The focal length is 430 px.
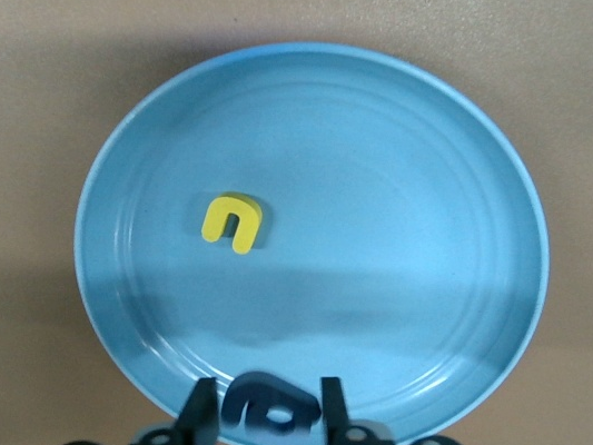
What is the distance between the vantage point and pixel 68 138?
0.189 metres

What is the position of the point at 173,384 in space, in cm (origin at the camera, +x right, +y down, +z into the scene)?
(-6.3, 8.2, 21.4)

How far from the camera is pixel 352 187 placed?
0.184 m

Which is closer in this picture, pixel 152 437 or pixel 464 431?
pixel 152 437

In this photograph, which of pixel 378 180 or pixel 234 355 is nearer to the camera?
pixel 378 180

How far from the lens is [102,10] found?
16.8 centimetres

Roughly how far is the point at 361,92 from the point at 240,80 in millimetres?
45

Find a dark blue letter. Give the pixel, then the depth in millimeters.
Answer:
[267,407], 174 millimeters

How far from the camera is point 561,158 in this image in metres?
0.176

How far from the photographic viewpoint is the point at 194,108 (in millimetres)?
170

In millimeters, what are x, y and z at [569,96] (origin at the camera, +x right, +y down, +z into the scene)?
(105, -49, 167)

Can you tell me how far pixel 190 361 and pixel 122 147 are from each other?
11.3cm

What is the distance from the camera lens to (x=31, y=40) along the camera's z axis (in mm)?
175

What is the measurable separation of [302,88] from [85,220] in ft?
0.337

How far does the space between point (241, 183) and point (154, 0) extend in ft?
0.252

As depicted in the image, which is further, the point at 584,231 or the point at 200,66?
the point at 584,231

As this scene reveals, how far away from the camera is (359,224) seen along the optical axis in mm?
190

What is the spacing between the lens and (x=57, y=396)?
0.248 metres
